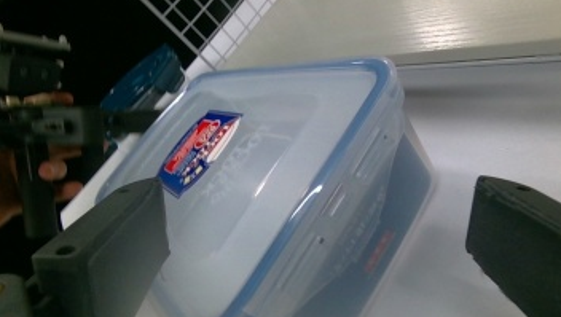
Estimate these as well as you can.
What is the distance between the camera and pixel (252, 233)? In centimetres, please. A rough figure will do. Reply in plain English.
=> In this image, the depth of pixel (252, 233) is roughly 12 centimetres.
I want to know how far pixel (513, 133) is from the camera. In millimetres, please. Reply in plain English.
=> Pixel (513, 133) sits 152 millimetres from the camera.
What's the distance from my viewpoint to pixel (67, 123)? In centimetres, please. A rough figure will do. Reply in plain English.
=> Looking through the camera, pixel (67, 123) is about 22 centimetres away.
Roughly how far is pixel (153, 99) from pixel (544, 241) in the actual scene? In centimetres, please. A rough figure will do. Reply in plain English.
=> distance from pixel (153, 99) to pixel (544, 241) is roughly 38 centimetres
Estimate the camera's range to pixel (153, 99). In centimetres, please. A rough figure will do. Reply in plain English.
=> In camera coordinates, pixel (153, 99) has a depth of 38 centimetres.
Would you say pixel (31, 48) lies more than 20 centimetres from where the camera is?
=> Yes
